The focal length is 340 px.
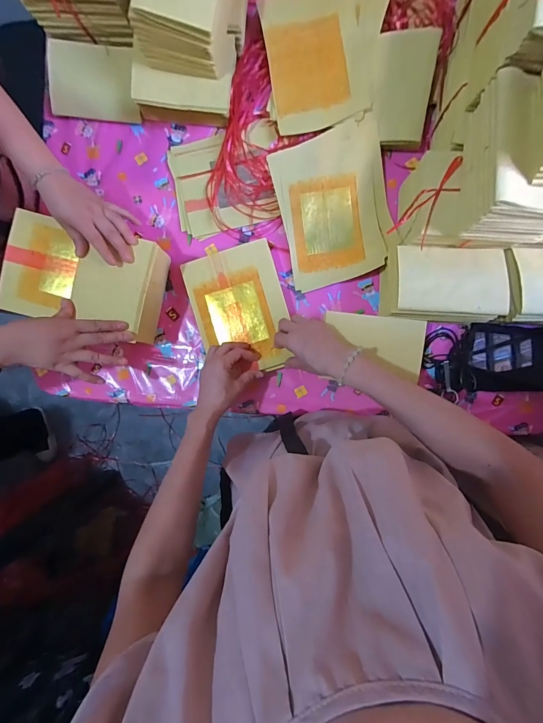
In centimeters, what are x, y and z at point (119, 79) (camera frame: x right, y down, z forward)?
(-26.7, -49.5, 59.5)

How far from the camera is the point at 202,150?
0.619 metres

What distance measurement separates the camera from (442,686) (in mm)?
161

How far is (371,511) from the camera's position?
10.45 inches

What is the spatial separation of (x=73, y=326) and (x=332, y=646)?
487 millimetres

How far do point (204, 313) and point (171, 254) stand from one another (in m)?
0.137

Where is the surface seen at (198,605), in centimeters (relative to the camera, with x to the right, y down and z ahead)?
(-5.1, 17.2, 23.5)

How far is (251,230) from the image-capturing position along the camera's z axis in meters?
0.622

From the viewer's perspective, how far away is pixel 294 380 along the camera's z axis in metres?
0.628

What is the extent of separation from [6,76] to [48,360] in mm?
920

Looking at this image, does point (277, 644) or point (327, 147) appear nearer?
point (277, 644)

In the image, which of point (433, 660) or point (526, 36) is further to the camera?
point (526, 36)

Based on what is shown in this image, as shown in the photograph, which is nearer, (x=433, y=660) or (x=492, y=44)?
(x=433, y=660)

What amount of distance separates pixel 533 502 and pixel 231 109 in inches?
27.72

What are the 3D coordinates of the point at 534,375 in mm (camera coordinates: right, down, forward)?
(462, 24, 588)

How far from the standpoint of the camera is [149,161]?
62.7 cm

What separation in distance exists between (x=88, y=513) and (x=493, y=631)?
140.4cm

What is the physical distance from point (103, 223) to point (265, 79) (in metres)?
0.392

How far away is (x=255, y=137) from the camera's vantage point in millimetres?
609

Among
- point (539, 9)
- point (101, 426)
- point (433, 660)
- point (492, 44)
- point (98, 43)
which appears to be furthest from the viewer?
point (101, 426)

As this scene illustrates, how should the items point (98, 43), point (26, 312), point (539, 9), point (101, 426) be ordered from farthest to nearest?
point (101, 426), point (98, 43), point (26, 312), point (539, 9)

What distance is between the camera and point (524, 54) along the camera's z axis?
38.5 cm

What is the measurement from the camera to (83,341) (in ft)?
1.601
